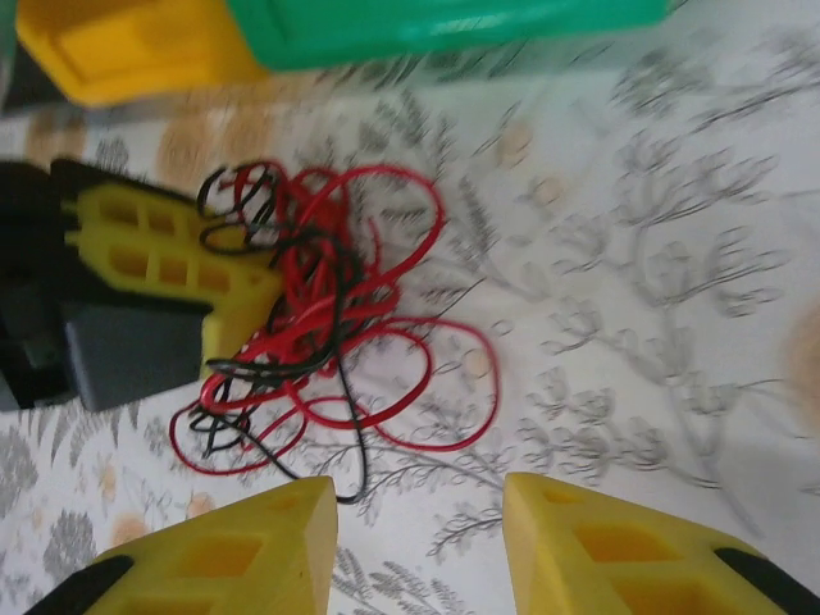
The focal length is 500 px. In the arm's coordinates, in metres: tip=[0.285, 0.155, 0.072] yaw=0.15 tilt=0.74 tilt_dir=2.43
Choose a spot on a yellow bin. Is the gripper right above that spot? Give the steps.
Yellow bin: pixel (109, 51)
Spot straight below the gripper: (524, 447)
Offset right in the image ≈ -0.146 m
Offset up in the image ≈ 0.146 m
Image right, in the arm's axes = (cos(yaw), sin(yaw)) = (cos(0.15), sin(0.15)) = (0.989, 0.149)
Image up, in the arm's axes = (-sin(yaw), cos(yaw)) = (-0.149, 0.989)
Move = offset right × image right + offset up × image up = -0.146 × (0.989, 0.149) + 0.146 × (-0.149, 0.989) = (-0.166, 0.123) m
New position = tip + move = (0.285, 0.155) + (-0.166, 0.123) = (0.119, 0.278) m
Distance to move = √((-0.166)² + 0.123²) = 0.207 m
Lined up (within 0.02 m)? 0.207 ≥ 0.02, so no
